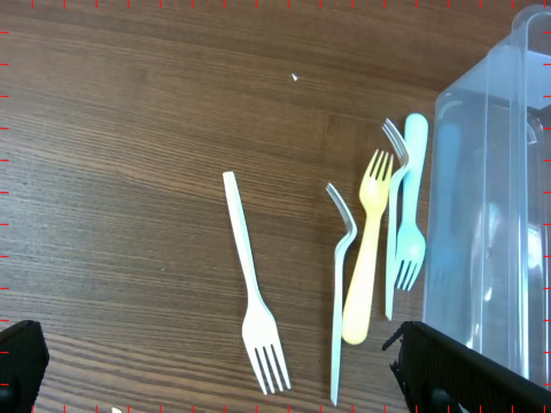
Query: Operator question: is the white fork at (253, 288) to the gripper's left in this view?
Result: No
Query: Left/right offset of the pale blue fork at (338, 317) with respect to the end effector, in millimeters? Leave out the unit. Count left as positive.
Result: -89
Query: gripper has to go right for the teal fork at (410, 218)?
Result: Yes
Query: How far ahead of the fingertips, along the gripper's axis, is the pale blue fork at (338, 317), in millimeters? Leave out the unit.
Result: 151
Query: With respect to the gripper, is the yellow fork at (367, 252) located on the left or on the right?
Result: right
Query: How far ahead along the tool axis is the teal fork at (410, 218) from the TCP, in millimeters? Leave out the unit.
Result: 207
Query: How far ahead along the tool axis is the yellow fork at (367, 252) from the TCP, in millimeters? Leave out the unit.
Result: 182
